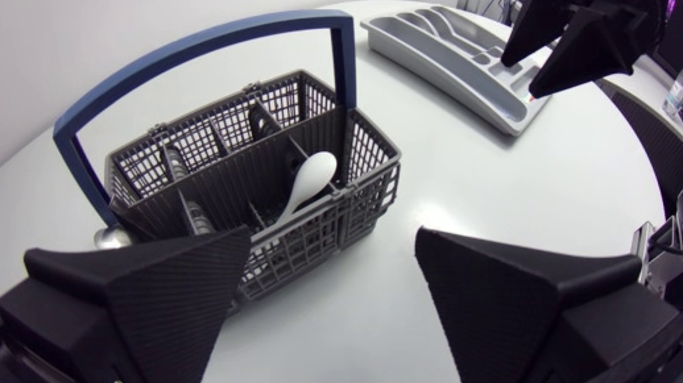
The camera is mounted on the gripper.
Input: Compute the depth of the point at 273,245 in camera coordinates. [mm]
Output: 195 mm
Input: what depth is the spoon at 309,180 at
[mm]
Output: 216 mm
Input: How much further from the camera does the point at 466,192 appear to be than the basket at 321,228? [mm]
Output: 131 mm
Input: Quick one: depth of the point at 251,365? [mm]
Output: 230 mm
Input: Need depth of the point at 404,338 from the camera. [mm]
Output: 252 mm
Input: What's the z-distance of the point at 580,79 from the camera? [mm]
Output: 148 mm
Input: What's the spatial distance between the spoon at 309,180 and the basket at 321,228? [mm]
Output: 36 mm
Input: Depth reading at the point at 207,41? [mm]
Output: 134 mm
